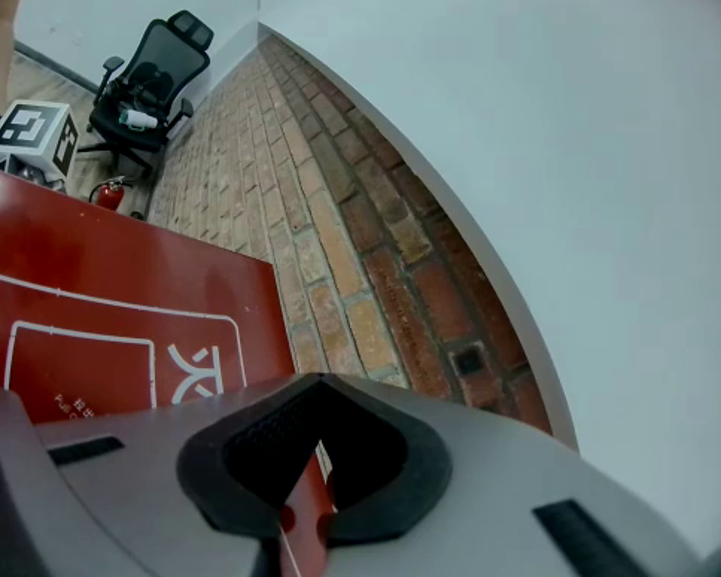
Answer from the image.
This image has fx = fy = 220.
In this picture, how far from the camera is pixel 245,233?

Its depth is about 52.0 cm.

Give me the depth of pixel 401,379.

About 31.4 cm.

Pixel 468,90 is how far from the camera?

Pixel 468,90 sits about 19.1 cm away.

